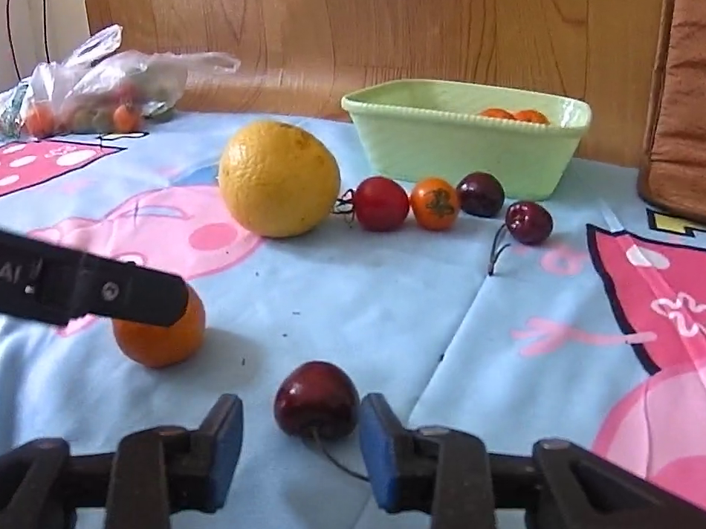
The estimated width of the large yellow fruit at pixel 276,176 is 6.5 centimetres.
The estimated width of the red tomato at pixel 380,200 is 3.0 centimetres.
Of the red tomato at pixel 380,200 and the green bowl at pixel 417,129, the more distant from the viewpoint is the green bowl.
